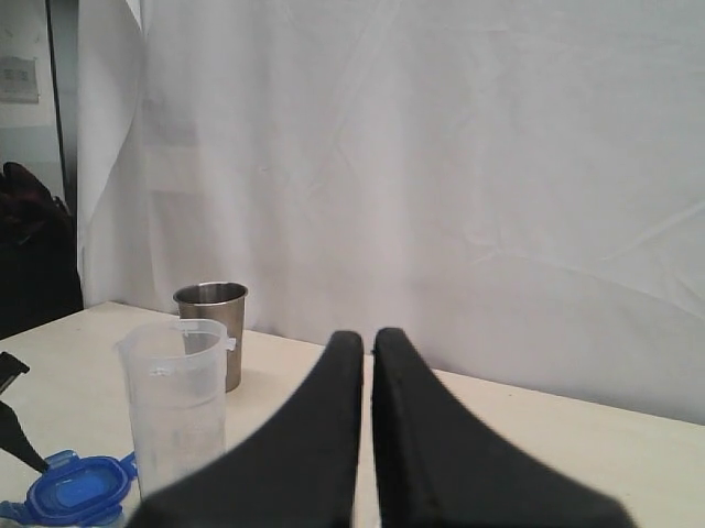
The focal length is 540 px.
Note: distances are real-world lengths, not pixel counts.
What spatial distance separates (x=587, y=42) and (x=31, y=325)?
1059 millimetres

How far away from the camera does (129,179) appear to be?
3.046 ft

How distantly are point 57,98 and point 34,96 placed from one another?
27.3 cm

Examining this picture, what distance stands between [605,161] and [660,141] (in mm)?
62

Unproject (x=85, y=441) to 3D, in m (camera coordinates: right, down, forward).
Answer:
(-0.286, 0.213, 0.588)

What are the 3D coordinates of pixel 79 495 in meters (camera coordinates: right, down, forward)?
(-0.235, 0.218, 0.473)

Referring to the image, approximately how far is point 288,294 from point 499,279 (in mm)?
329

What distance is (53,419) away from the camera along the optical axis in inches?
24.72

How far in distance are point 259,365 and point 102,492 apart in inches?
11.97

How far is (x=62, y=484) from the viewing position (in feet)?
1.59

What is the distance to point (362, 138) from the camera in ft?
2.55

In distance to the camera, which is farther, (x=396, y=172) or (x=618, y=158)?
(x=396, y=172)

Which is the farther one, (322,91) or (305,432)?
(322,91)

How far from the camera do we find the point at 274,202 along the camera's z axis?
0.84 m

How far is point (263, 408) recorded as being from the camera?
2.144ft

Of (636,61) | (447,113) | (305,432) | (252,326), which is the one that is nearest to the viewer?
(305,432)

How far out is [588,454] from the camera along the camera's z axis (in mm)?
581

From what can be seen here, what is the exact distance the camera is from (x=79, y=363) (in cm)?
77.2

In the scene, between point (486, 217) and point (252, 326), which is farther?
point (252, 326)

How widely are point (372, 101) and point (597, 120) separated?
0.953 feet

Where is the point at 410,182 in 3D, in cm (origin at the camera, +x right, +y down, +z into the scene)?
(8.2, -8.6, 76.3)

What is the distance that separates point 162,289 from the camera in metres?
0.95

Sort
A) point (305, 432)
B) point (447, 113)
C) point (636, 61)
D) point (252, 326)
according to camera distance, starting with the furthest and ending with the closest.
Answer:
1. point (252, 326)
2. point (447, 113)
3. point (636, 61)
4. point (305, 432)
